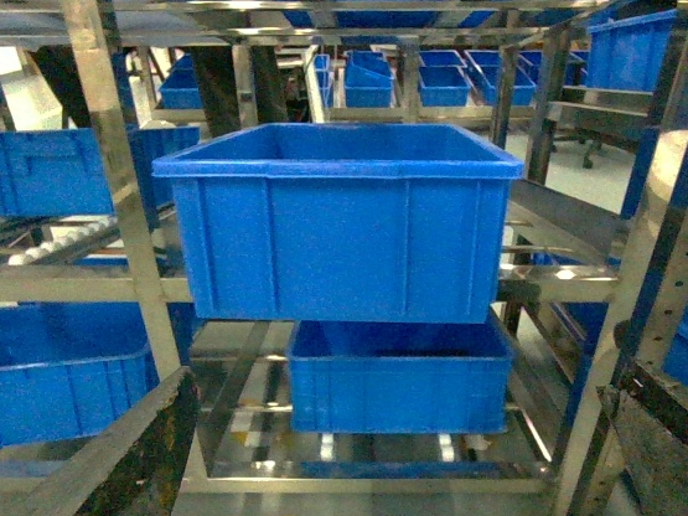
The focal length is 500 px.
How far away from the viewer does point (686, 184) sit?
646mm

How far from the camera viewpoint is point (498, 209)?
482 mm

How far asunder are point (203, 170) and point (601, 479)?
0.903m

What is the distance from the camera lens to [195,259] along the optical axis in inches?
20.68

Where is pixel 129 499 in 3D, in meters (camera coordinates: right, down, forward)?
(-0.032, 0.036, 0.075)

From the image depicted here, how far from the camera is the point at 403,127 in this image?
914 millimetres

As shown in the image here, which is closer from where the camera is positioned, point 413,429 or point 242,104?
point 413,429

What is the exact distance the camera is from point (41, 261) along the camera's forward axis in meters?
0.795

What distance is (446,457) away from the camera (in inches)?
48.03

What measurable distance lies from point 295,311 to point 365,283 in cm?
8.2

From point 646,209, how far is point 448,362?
43.6 cm

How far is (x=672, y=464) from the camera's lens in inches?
3.32

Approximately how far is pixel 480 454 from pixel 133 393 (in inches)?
31.98

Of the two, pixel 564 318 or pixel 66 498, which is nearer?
pixel 66 498

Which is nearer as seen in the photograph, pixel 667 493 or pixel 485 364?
pixel 667 493

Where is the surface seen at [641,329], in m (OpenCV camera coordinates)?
(0.456, 0.110, 0.748)

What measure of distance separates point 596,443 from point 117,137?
3.009 ft

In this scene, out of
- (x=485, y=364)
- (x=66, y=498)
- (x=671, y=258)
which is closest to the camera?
(x=66, y=498)

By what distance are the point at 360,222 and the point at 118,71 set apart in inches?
13.26

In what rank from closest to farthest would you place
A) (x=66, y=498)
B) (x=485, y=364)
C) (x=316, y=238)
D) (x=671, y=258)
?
1. (x=66, y=498)
2. (x=316, y=238)
3. (x=671, y=258)
4. (x=485, y=364)

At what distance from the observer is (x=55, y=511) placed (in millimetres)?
65

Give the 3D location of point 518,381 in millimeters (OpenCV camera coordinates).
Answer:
(401, 284, 1131)

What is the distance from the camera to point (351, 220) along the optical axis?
0.491m
